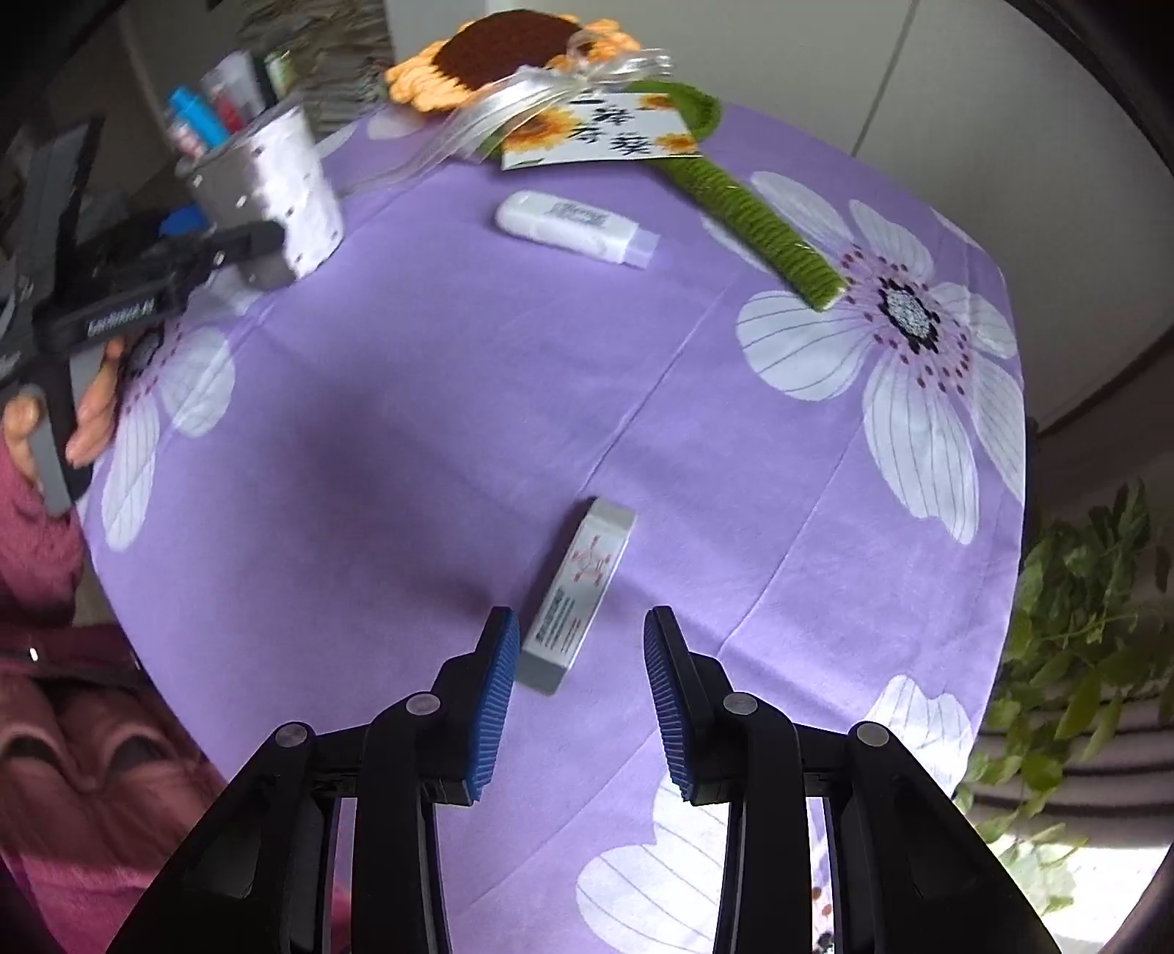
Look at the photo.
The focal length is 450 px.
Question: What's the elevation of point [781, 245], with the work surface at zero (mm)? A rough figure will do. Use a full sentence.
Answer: Point [781, 245] is 17 millimeters above the work surface.

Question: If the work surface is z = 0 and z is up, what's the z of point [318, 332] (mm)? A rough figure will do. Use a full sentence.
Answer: Relative to the work surface, the height of point [318, 332] is 0 millimeters.

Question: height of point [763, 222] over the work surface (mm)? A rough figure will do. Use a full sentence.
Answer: Relative to the work surface, the height of point [763, 222] is 20 millimeters.

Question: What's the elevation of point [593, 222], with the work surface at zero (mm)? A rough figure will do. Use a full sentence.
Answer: Measured up from the work surface, point [593, 222] is at 16 millimeters.

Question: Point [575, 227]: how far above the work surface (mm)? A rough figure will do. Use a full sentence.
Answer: Point [575, 227] is 16 millimeters above the work surface.

